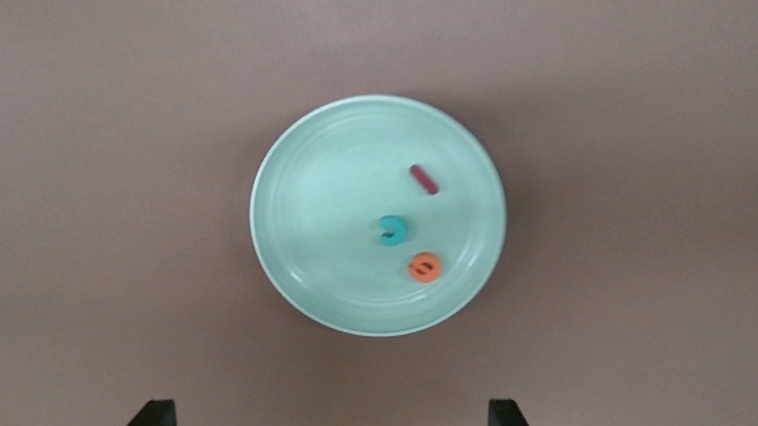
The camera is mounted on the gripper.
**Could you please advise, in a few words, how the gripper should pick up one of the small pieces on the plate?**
Pinch it gently by its sides.

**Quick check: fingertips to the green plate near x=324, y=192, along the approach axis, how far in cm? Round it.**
~27 centimetres

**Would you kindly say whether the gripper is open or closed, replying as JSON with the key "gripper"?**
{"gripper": "open"}

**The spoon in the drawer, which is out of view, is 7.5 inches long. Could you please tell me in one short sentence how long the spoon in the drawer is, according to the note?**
The spoon in the drawer is 7.5 inches long.

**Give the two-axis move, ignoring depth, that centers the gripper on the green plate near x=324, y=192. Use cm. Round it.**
Left 2 centimetres; up 5 centimetres

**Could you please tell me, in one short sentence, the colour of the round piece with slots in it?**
The round piece with slots is orange.

